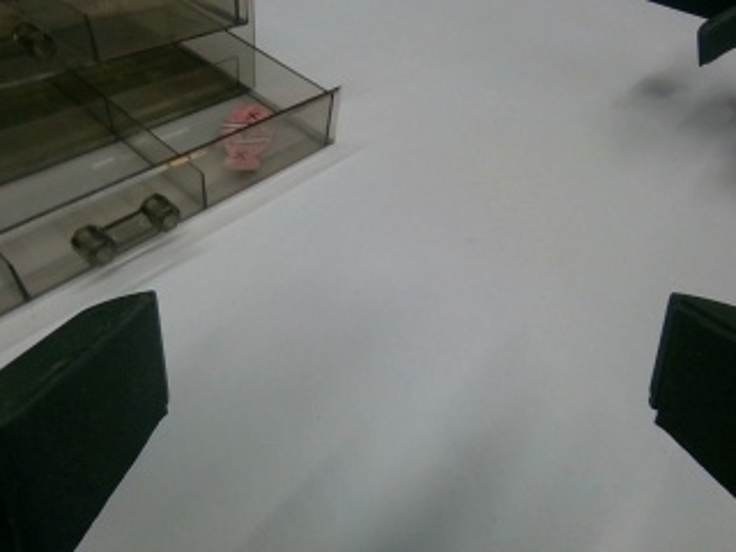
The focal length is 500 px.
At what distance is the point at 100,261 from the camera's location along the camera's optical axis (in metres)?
0.17

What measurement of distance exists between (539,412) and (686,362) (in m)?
0.09

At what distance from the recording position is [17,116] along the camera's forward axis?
0.717 ft

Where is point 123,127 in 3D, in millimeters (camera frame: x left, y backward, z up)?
(107, -216, 65)

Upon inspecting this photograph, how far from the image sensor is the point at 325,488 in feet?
0.46

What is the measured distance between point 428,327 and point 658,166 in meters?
0.19

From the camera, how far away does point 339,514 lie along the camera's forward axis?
0.14m

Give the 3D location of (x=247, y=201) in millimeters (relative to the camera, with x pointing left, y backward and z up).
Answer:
(52, -216, 32)

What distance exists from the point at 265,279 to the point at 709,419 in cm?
14.6

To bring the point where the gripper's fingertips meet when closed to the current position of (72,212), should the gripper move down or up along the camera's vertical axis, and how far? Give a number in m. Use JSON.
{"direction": "up", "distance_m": 0.028}

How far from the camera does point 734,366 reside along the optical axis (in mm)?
71

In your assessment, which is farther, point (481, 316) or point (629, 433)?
point (481, 316)

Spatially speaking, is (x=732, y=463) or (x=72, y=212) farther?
(x=72, y=212)

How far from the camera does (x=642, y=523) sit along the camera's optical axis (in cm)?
14.5

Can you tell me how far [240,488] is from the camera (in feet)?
0.45

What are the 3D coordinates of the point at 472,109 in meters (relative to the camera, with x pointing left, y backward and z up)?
(-0.062, -0.297, 0.099)

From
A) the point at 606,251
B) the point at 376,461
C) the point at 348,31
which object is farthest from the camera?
the point at 348,31

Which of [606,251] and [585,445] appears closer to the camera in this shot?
[585,445]

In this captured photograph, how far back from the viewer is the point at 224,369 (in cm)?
16.1

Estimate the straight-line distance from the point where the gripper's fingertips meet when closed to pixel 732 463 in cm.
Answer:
6.4

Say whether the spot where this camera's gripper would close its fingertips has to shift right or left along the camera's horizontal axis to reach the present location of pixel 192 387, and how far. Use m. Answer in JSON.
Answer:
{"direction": "left", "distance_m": 0.064}

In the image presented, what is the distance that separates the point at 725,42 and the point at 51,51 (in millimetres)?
364

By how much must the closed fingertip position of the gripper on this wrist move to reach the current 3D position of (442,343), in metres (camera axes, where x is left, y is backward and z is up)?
(-0.018, -0.066, -0.017)

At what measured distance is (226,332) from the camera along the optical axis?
0.17 meters

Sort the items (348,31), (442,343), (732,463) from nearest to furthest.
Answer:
(732,463)
(442,343)
(348,31)

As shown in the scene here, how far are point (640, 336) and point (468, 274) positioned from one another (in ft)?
0.23

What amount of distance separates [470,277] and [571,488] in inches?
3.37
